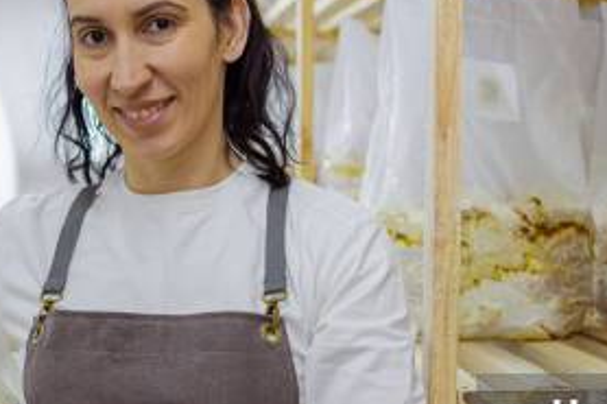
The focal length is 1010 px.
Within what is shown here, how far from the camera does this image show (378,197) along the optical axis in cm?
151

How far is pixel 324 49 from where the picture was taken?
3.27 meters

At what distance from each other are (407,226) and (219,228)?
0.49 metres

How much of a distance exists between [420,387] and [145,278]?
12.1 inches

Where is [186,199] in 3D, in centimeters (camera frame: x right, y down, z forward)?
(-12, 0, 109)

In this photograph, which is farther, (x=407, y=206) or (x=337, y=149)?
(x=337, y=149)

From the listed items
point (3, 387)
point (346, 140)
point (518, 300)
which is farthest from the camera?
point (346, 140)

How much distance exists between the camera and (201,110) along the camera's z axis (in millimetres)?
1053

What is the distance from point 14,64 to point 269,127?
271 centimetres

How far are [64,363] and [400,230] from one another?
2.04 feet

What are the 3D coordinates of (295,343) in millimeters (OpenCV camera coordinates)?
(-8, 142, 1004)

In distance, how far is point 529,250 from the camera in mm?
1419

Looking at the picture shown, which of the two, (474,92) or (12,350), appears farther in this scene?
(474,92)

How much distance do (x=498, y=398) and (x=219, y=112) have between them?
44cm

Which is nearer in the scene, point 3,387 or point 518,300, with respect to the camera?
point 3,387

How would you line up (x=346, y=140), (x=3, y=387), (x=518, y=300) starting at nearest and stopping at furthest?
(x=3, y=387) < (x=518, y=300) < (x=346, y=140)

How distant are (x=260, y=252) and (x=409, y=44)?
1.87 ft

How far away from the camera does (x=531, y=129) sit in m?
1.45

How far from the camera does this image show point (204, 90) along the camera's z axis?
1.05 m

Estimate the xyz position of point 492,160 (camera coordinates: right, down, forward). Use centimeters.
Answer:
(27, -6, 142)

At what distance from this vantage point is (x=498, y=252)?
4.63ft

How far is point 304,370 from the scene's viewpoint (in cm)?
100

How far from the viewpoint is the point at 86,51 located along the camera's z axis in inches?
40.6
